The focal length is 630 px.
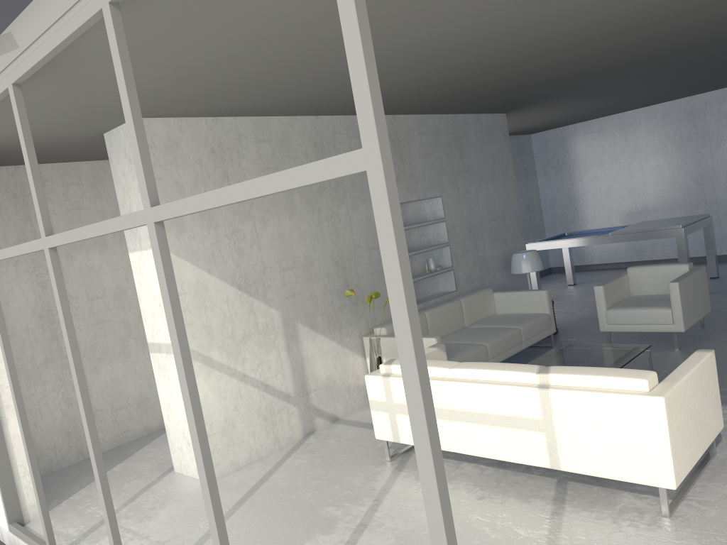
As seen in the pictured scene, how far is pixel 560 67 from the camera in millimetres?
5006

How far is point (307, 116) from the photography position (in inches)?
203

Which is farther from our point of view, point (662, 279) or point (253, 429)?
point (662, 279)

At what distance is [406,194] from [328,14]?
3.36 meters

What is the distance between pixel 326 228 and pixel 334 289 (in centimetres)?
51

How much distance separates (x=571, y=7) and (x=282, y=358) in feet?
10.1

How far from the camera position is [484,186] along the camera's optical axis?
697 centimetres

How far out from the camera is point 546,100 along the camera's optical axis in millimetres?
6846

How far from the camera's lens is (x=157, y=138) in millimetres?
4207

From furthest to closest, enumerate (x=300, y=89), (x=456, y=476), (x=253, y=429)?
(x=253, y=429)
(x=300, y=89)
(x=456, y=476)

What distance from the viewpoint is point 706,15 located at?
407cm

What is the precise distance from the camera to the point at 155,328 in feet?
14.6

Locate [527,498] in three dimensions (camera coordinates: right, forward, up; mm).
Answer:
(870, 3331, -1196)

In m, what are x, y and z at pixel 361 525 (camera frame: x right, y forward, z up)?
(-0.01, 3.36, -1.35)

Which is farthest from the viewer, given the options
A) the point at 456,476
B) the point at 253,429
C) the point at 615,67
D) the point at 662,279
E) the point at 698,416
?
the point at 662,279

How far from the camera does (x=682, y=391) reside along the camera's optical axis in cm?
299

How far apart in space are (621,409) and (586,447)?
0.29m

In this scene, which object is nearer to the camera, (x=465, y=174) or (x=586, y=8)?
(x=586, y=8)

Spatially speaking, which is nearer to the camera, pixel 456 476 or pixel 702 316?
pixel 456 476

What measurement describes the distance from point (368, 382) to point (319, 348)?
1084 mm

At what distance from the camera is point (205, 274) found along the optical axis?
4.40 metres

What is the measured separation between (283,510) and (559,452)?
1.62m

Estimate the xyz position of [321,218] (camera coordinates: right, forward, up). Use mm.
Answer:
(-344, 5215, 450)
